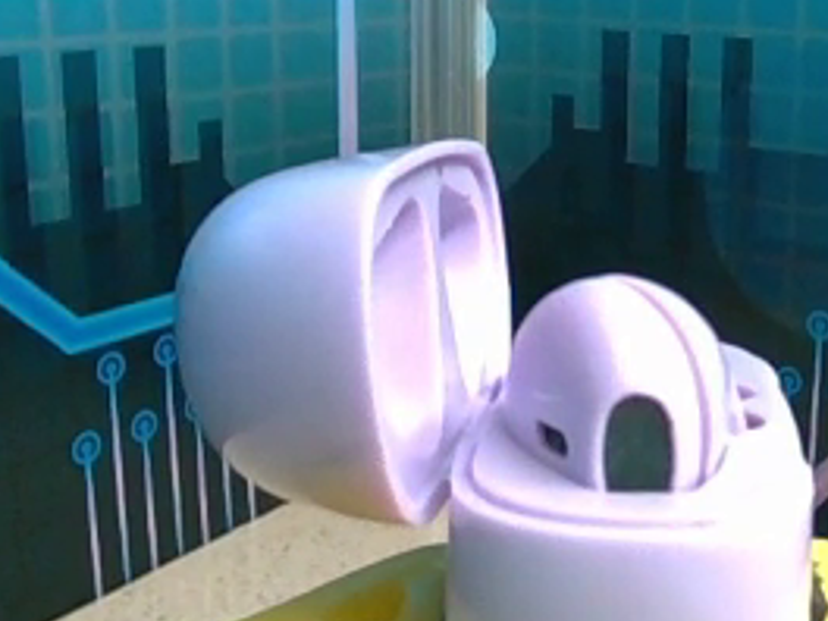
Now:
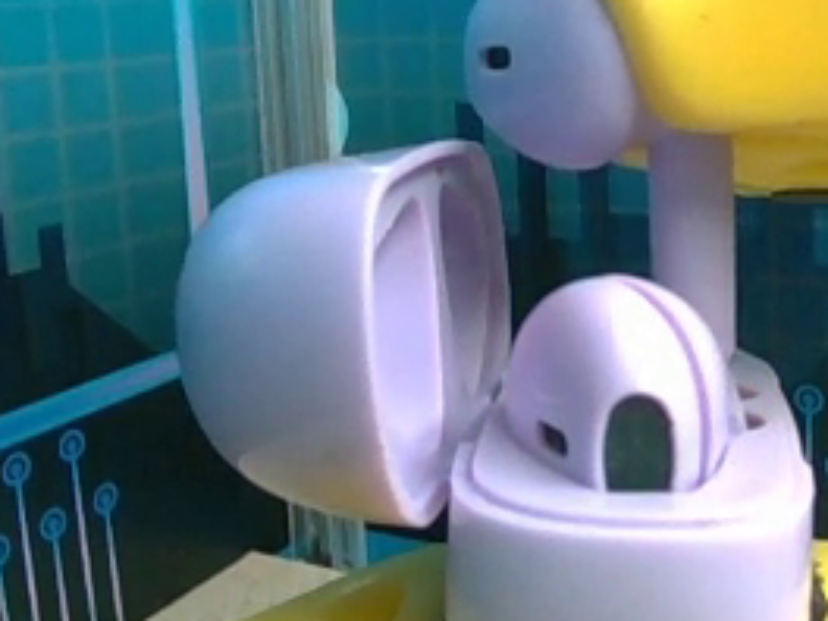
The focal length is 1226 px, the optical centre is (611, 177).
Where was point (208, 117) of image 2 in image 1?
[362, 29]
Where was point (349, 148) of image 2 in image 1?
[491, 73]
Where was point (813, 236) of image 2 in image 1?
out of view
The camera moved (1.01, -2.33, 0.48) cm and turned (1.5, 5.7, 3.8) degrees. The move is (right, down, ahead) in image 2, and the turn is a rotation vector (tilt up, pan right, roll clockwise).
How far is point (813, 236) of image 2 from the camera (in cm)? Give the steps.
Match in image 1: out of view, so can't triangulate
Depth ≈ 69.7 cm
